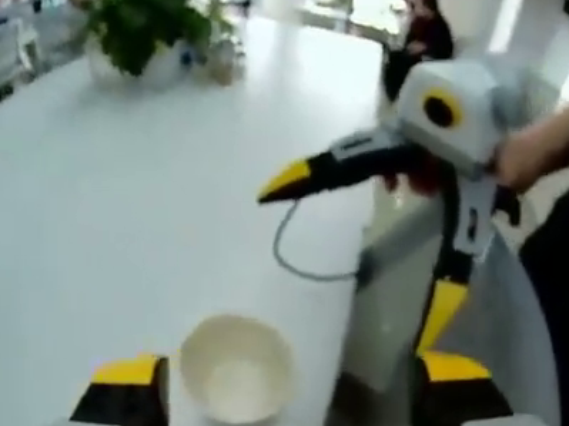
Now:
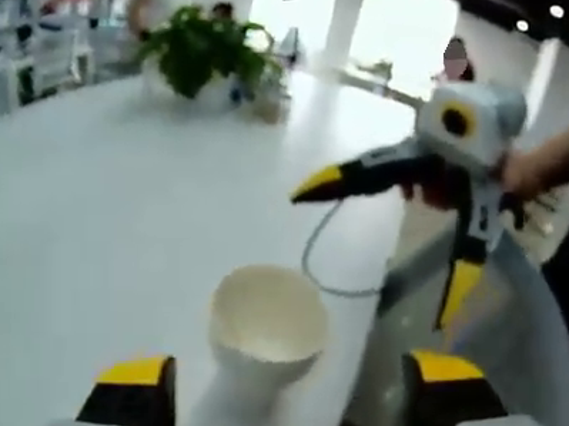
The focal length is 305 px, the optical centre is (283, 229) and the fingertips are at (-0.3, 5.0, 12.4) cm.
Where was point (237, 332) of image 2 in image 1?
[205, 394]
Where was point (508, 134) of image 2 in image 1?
[504, 125]
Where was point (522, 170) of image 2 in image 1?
[519, 161]
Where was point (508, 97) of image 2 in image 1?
[505, 81]
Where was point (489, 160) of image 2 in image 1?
[481, 156]
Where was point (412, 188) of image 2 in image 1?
[392, 177]
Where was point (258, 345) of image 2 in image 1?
[226, 407]
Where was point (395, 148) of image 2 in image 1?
[370, 137]
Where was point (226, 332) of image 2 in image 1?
[196, 393]
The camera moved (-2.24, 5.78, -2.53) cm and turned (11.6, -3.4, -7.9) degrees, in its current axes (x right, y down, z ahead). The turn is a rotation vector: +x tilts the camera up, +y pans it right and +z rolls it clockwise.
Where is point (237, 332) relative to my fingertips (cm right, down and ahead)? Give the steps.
Same point in image 1: (205, 394)
Lens distortion: too large to triangulate
Depth ~ 16.6 cm
Right of the camera ~ -2.7 cm
Down from the camera ~ 5.9 cm
From the fingertips = (right, down, depth) - fingertips = (-2.7, 5.9, 16.6) - (-0.3, 5.0, 12.4) = (-2.4, 0.9, 4.2) cm
Between the fingers? no
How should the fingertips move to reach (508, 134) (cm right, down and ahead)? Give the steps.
Same point in image 1: (504, 125)
Lens distortion: too large to triangulate
Depth ~ 18.1 cm
Right of the camera ~ 17.5 cm
Down from the camera ~ -7.4 cm
From the fingertips = (right, down, depth) - fingertips = (17.5, -7.4, 18.1) - (-0.3, 5.0, 12.4) = (17.8, -12.4, 5.7) cm
Between the fingers? no
